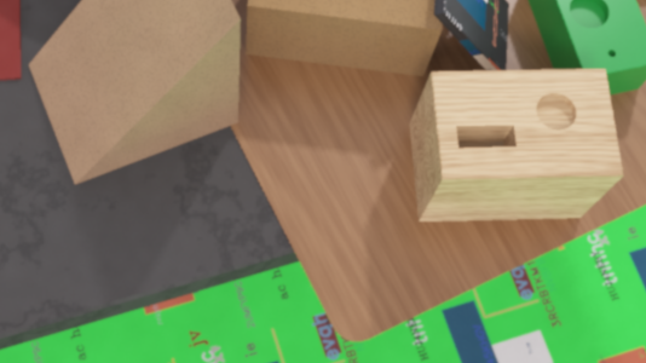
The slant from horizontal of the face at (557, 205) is 90 deg.
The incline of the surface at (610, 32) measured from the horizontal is 0 deg.
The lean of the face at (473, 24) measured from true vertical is 37 deg.
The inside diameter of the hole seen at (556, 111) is 2.1cm.
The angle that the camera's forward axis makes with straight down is 21 deg.
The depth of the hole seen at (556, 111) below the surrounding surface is 0.6cm.
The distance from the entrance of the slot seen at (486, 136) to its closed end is 2.3cm.
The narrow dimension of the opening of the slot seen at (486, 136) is 1.2cm.
